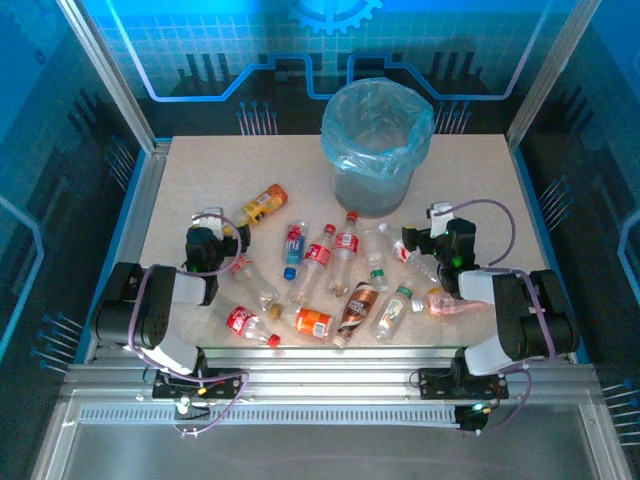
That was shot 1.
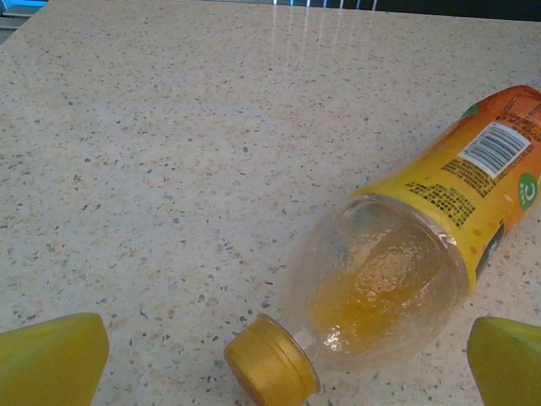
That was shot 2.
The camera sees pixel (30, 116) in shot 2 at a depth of 0.26 m.
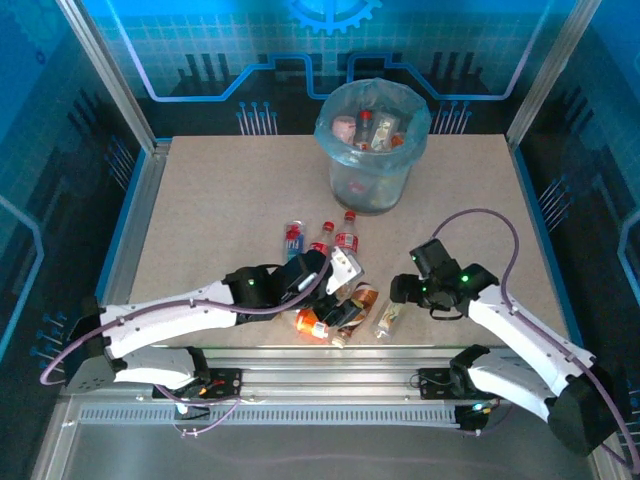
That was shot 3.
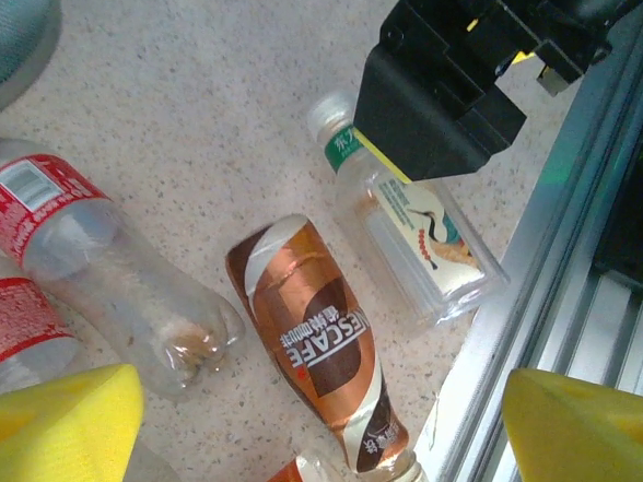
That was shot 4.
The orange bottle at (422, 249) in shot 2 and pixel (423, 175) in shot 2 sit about 0.03 m from each other.
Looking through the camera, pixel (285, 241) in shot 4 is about 0.22 m away.
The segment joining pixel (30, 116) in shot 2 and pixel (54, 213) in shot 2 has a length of 0.10 m.
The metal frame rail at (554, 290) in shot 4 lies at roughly 0.29 m from the camera.
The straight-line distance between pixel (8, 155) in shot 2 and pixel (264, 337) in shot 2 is 0.21 m.
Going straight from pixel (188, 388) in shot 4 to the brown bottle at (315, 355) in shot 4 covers 0.07 m.
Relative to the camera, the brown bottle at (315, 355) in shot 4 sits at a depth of 0.21 m.
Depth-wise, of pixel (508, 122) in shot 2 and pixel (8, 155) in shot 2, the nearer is pixel (508, 122) in shot 2.
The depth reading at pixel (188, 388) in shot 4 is 0.21 m.
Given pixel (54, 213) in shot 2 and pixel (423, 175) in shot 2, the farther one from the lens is pixel (54, 213) in shot 2.
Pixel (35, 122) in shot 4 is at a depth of 0.32 m.
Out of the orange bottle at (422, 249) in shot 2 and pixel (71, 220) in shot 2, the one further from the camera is pixel (71, 220) in shot 2.
